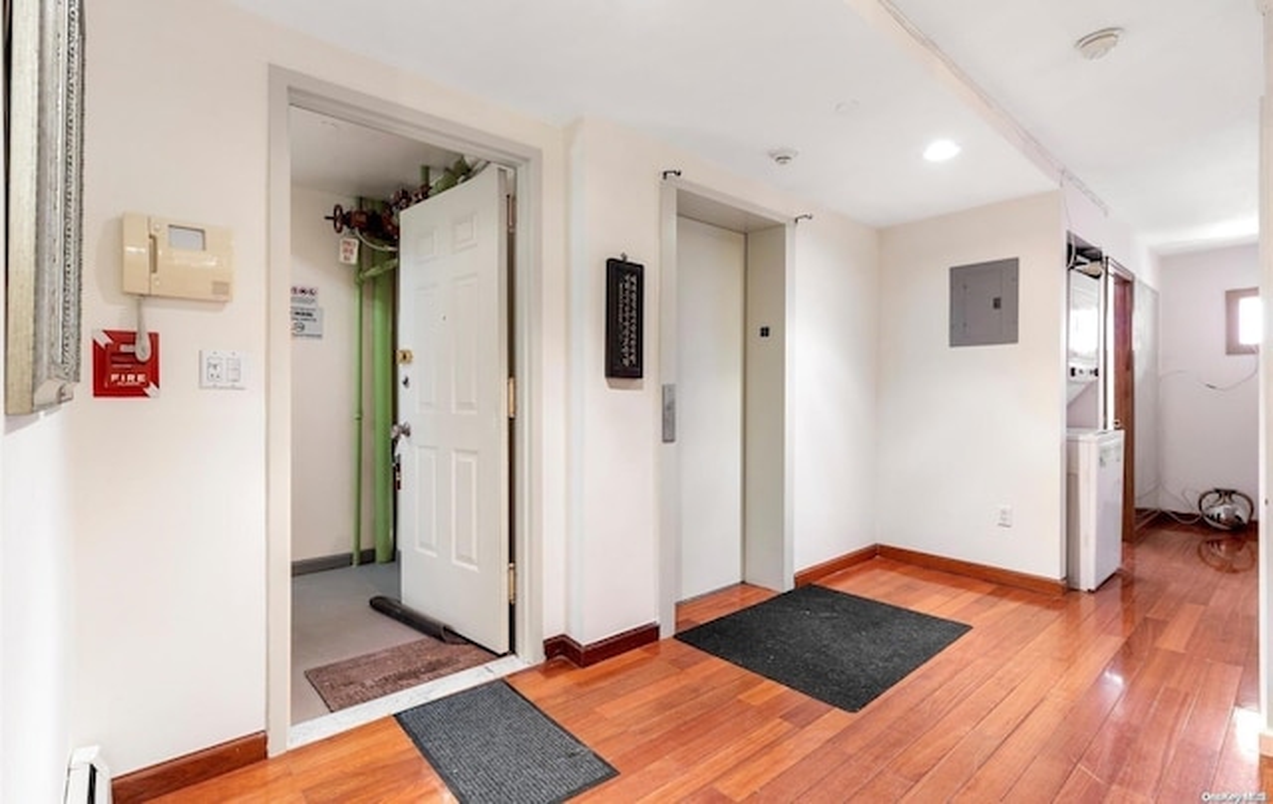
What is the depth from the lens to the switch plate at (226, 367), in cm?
175.6
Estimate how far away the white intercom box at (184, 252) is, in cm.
166.8
